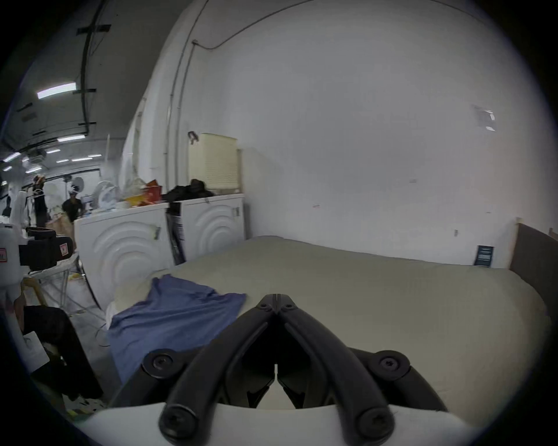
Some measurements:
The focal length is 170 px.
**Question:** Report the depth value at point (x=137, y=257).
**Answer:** 0.667 m.

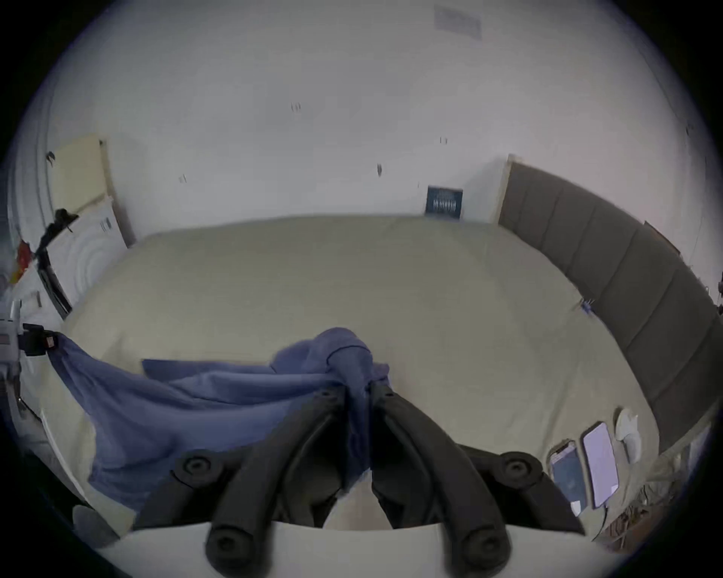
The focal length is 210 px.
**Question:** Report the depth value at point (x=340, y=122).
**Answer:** 0.695 m.

